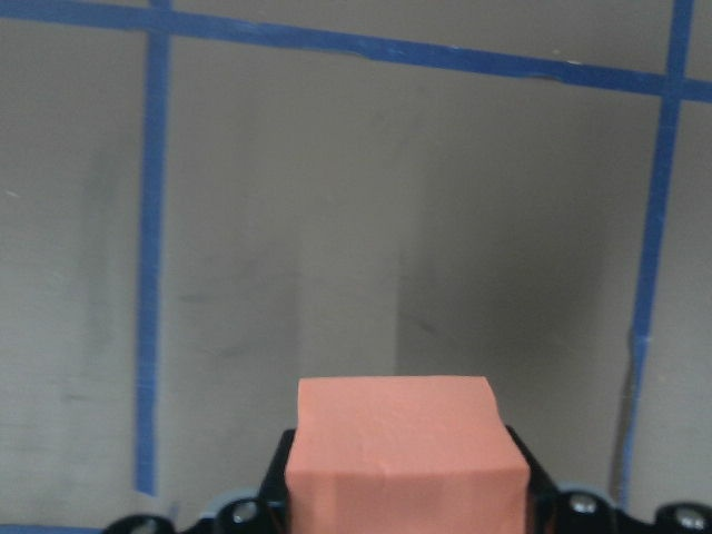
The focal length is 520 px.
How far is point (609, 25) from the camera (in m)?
0.236
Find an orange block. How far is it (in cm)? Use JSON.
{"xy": [396, 455], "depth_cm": 12.6}
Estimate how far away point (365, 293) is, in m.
0.243
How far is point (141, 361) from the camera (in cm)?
23.8
